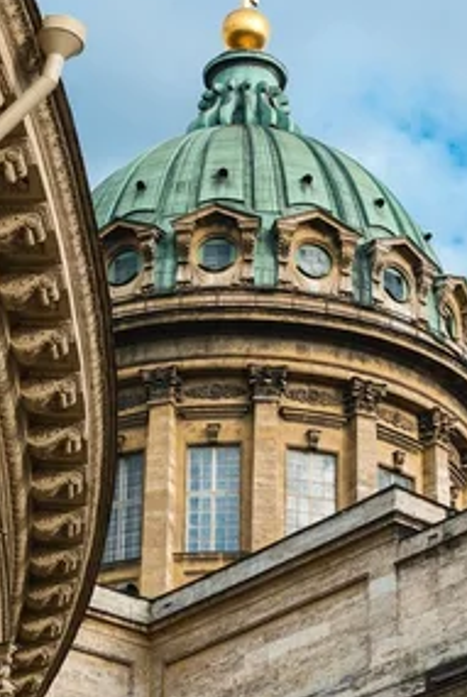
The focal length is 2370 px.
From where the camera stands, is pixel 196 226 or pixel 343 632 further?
pixel 196 226

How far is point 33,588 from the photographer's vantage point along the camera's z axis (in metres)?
20.2

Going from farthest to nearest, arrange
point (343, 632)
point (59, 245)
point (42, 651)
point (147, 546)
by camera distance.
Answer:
point (147, 546) → point (343, 632) → point (42, 651) → point (59, 245)

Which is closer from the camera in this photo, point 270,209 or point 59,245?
point 59,245

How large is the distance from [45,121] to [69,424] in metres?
3.42

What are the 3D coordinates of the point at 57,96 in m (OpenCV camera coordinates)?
(-1.14, -1.64, 15.38)

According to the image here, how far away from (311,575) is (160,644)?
3.81 meters

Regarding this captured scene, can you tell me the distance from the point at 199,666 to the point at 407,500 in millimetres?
4952

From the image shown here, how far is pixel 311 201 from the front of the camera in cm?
5514

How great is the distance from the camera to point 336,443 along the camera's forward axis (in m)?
50.0

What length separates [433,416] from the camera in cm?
5199

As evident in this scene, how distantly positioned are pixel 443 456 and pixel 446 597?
16.7 m

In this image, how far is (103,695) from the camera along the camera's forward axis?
130 ft

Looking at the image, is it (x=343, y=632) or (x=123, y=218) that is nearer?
(x=343, y=632)

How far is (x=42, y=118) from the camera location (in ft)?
50.2

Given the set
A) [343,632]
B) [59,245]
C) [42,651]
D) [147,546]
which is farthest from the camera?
[147,546]

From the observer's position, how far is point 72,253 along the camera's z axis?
16477 mm

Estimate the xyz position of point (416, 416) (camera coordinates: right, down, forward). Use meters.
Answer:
(4.01, 1.50, 51.81)

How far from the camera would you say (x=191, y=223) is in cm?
5354

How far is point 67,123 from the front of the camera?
15737 mm

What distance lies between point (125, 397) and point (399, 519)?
1521cm

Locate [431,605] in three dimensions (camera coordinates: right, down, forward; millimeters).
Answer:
(2943, 3814, 35254)

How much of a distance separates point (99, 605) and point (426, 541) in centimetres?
684
